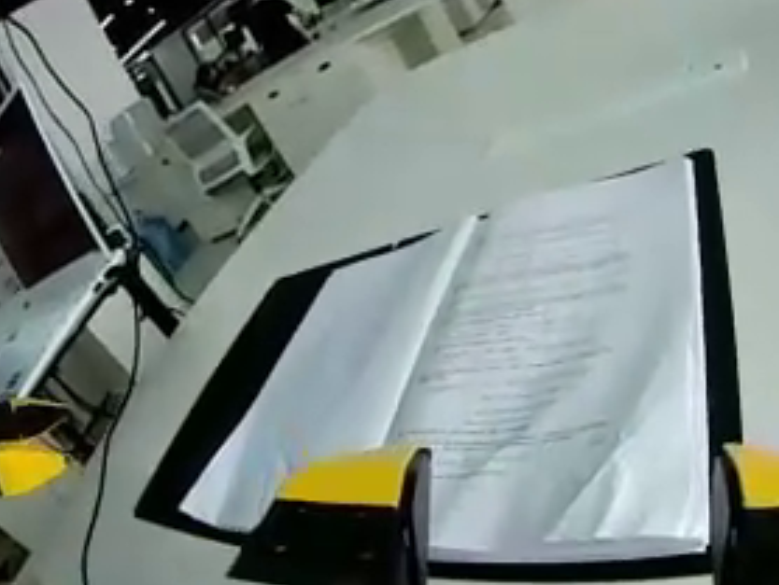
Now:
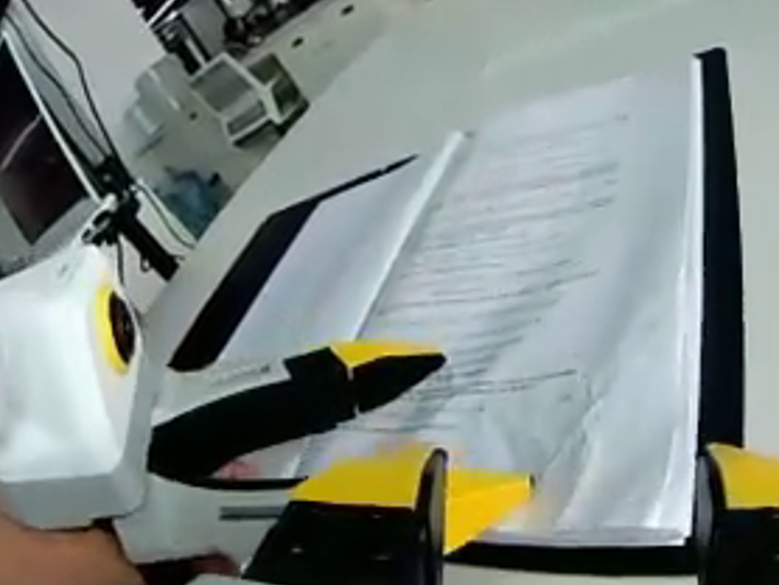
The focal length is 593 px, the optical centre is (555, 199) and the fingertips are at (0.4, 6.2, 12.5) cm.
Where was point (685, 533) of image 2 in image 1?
[705, 540]
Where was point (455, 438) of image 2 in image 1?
[503, 480]
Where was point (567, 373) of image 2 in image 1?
[598, 424]
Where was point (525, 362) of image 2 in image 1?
[561, 418]
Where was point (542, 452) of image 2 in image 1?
[579, 483]
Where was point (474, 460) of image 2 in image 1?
[521, 496]
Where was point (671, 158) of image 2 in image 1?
[674, 251]
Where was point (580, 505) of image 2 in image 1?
[614, 522]
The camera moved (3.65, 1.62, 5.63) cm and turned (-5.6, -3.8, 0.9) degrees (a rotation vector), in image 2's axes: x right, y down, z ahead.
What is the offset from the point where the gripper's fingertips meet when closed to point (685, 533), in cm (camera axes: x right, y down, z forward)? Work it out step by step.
Same point in image 1: (705, 540)
Lens distortion: too large to triangulate
Depth by eye ≈ 14.8 cm
Right of the camera ≈ 3.7 cm
Down from the camera ≈ 9.6 cm
From the fingertips = (right, down, depth) - fingertips = (3.7, 9.6, 14.8) - (0.4, 6.2, 12.5) = (3.3, 3.4, 2.3) cm
Is that point where the fingertips would close? no
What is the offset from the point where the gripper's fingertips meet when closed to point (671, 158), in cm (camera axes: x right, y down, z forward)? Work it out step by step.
Same point in image 1: (674, 251)
Lens distortion: small
Corrected for the turn = (674, 251) rotated by (5.6, 3.8, -0.9) degrees = (715, 191)
Shift in x = 715 - 671 = 44 px
Pixels from centre = 715 - 555 = 160 px
Depth = (focal length * move right - pixels from centre * move ahead) / shift = (593 * 3.65 - 160 * 5.63) / 44 = (2164.45 - 900.8) / 44 = 1263.65 / 44 = 28.7 cm
Right of the camera = (x - centre x) * depth / focal length = (671 - 555) * 28.7 / 593 = 5.6 cm
Down from the camera = (y - centre y) * depth / focal length = (158 - 199) * 28.7 / 593 = -2.0 cm
From the fingertips = (right, down, depth) - fingertips = (5.6, -2.0, 28.7) - (0.4, 6.2, 12.5) = (5.2, -8.2, 16.2) cm
Is that point where the fingertips would close? no
